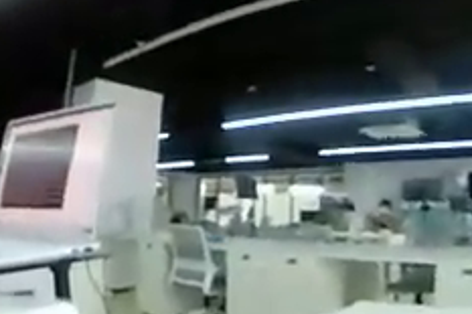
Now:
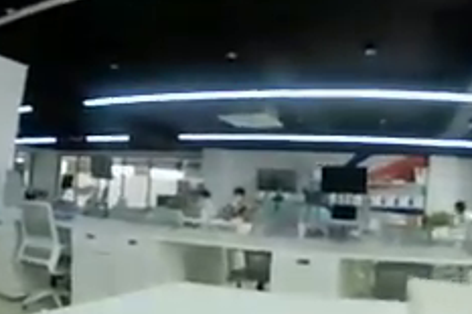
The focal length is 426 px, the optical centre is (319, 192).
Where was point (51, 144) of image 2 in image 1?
[190, 168]
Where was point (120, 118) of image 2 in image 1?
[260, 138]
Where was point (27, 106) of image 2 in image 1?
[165, 133]
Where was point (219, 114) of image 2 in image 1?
[360, 127]
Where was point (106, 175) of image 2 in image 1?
[250, 194]
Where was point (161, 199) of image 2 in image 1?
[304, 215]
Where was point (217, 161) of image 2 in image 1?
[359, 174]
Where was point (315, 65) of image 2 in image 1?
[452, 71]
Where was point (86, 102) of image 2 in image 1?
[224, 125]
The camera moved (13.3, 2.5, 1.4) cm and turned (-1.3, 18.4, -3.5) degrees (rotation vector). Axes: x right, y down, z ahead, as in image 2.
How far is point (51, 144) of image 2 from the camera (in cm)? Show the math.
Match in image 1: (190, 168)
Lens distortion: too large to triangulate
Depth by eye ≈ 463.6 cm
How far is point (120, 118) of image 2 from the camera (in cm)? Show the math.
Match in image 1: (260, 138)
Lens distortion: too large to triangulate
Depth by eye ≈ 466.8 cm
